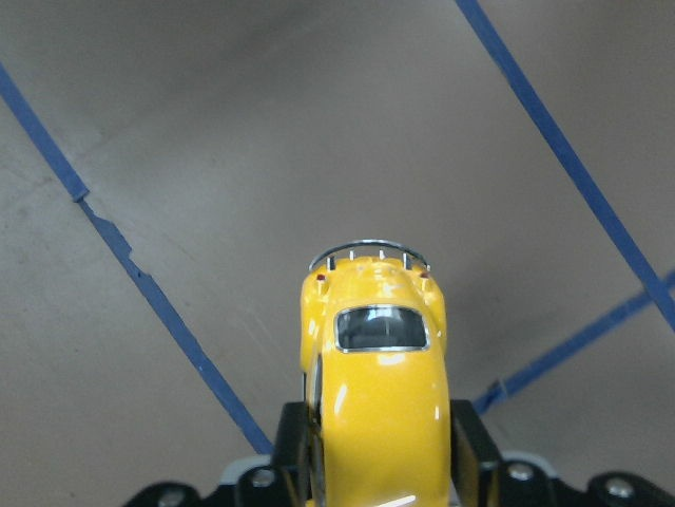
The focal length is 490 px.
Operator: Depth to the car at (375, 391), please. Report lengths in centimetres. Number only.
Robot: 14.2
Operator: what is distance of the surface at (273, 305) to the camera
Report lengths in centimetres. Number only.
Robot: 28.2
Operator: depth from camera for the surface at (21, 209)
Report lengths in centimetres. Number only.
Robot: 27.9
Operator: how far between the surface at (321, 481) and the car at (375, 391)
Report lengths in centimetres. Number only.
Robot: 3.2
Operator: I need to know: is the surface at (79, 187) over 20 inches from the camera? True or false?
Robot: False
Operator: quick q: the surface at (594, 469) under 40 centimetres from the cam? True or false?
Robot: True
